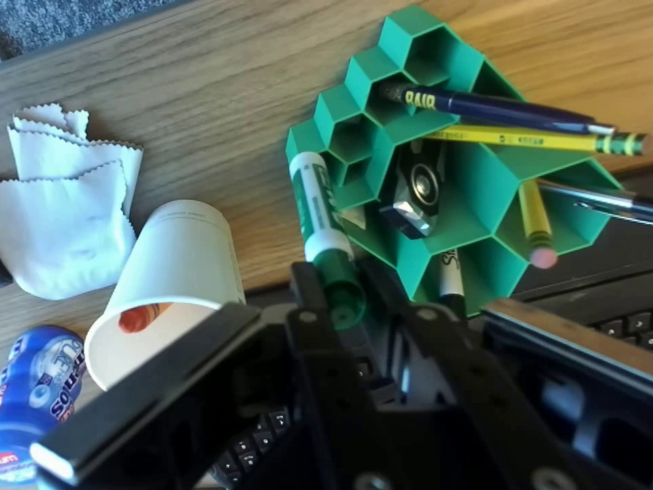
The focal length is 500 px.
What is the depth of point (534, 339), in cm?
11.4
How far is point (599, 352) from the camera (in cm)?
10.9
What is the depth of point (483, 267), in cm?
26.1
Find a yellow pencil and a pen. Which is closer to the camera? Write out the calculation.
Yellow pencil: pixel (541, 254), depth ≈ 15.4 cm
Pen: pixel (495, 109), depth ≈ 19.8 cm
Comparison: 15.4 < 19.8
Closer: yellow pencil
